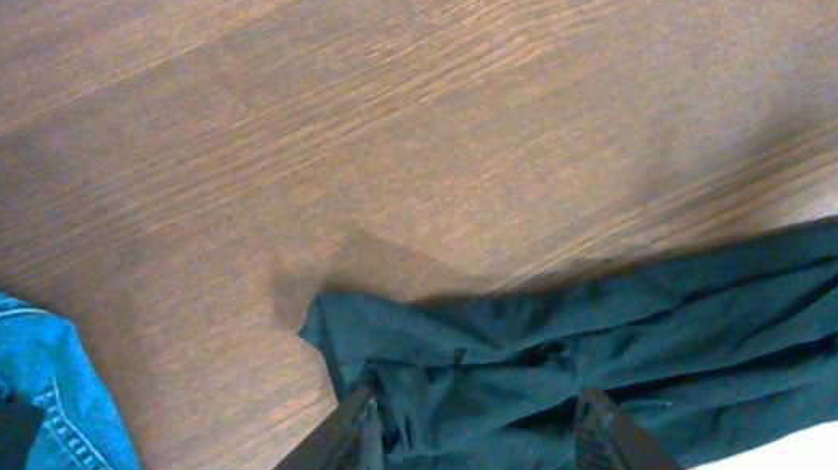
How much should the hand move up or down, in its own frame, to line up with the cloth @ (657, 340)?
146 mm down

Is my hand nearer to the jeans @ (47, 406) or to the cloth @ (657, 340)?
the cloth

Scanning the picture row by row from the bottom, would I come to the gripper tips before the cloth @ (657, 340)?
yes

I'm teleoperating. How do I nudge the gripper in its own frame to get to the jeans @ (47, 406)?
264 mm left, then 162 mm down, then 163 mm forward

